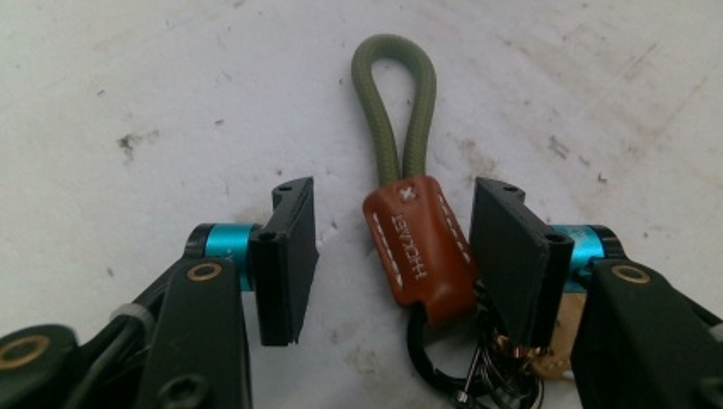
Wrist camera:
[request] Hey, how wide's the small orange tag near (x=423, y=247)? [centimeters] Digits only.
[reply] 2.4
[request] what depth is the small orange tag near (x=423, y=247) at
[centimeters] Digits only.
[reply] 10.3
[request] How long is the small orange tag near (x=423, y=247) in actual size? [centimeters] Digits only.
[reply] 4.2
